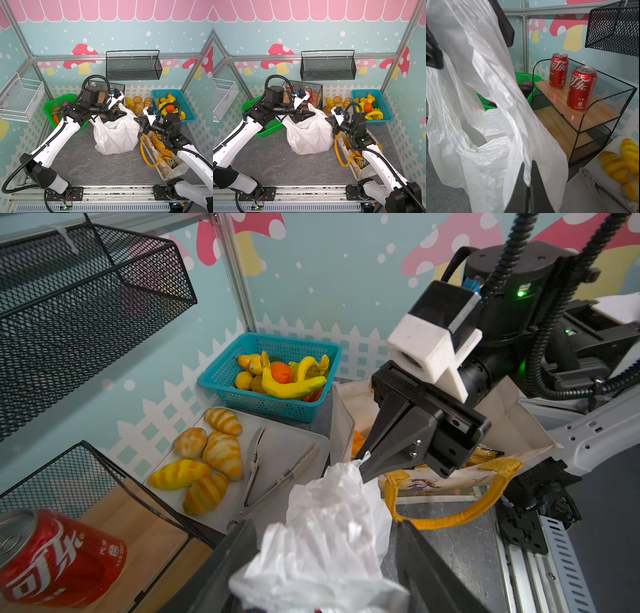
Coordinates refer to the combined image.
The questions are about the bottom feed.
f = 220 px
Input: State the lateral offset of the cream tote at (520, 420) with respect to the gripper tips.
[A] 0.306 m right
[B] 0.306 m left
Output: A
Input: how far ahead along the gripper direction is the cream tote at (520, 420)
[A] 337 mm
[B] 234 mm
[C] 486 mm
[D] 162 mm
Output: B
